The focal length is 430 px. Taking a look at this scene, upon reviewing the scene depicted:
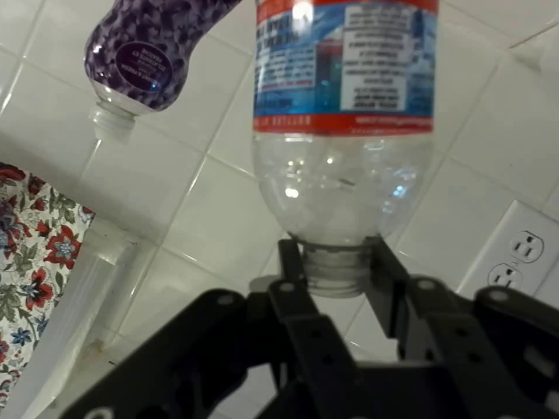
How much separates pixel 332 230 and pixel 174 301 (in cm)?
34.6

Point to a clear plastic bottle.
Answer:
(343,87)

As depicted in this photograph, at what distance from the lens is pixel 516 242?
439 millimetres

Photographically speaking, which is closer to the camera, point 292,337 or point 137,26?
point 292,337

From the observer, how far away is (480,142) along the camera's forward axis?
0.431 metres

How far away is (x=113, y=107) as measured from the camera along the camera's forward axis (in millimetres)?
278

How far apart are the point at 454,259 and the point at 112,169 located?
14.42 inches

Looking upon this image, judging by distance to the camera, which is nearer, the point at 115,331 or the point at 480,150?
the point at 480,150

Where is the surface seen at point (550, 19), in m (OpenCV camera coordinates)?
(0.211, -0.148, 0.347)

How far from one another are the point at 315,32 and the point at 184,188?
0.333m

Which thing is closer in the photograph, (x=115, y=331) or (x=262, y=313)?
(x=262, y=313)

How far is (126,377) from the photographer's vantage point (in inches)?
3.47

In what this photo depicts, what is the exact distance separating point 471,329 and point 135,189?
0.399m

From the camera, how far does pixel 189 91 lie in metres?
0.435

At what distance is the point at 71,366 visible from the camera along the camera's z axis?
45.7cm

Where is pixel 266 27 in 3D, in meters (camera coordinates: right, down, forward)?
(-0.004, -0.061, 0.142)

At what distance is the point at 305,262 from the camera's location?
0.157 m

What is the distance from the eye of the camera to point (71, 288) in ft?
1.447
